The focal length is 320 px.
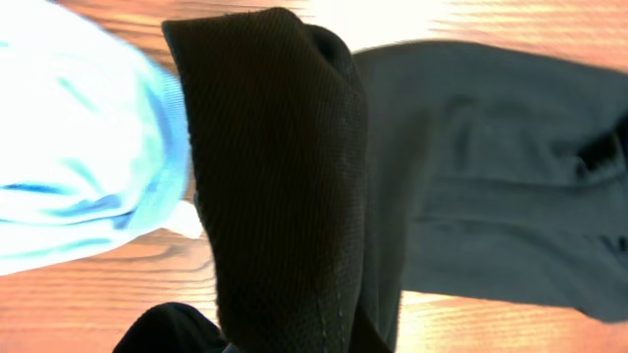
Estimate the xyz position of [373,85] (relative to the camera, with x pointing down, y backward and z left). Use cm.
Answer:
(-6.5, -22.4, -4.1)

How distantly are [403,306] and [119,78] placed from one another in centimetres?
28.6

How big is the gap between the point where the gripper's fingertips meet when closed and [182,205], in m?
0.17

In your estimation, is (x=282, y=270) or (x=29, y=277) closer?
(x=282, y=270)

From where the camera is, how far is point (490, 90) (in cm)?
22.8

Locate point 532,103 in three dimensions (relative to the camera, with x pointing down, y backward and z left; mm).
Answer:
(-55, -235, -162)

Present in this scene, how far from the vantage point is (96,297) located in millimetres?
256

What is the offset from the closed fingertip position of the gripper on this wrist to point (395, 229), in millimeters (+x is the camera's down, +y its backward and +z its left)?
(8, -161, -66)

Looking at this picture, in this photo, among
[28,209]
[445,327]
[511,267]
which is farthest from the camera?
[445,327]

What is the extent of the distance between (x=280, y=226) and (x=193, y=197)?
7.55 inches

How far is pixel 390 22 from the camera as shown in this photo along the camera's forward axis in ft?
0.70

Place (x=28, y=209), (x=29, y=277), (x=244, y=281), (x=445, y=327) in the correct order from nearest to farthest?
(x=244, y=281)
(x=28, y=209)
(x=29, y=277)
(x=445, y=327)

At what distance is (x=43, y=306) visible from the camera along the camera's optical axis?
0.832ft

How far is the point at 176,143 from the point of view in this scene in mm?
214

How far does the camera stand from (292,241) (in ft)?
0.21

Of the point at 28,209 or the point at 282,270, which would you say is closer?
the point at 282,270

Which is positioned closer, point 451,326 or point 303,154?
point 303,154

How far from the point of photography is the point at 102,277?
251mm

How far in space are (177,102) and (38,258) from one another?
15.6 cm

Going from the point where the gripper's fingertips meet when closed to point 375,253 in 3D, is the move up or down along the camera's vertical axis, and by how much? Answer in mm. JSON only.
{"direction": "down", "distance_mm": 27}

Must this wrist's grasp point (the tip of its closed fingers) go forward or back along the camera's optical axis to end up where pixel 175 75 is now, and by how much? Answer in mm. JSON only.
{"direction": "forward", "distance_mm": 110}

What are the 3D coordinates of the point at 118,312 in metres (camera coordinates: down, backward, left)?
(0.112, -0.262, 0.163)

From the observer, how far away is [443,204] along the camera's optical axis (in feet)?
0.84

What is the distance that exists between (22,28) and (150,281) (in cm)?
18.9

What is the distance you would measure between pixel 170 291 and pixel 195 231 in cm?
6.0

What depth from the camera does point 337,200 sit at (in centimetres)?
7.0

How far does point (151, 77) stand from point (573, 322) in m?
0.44
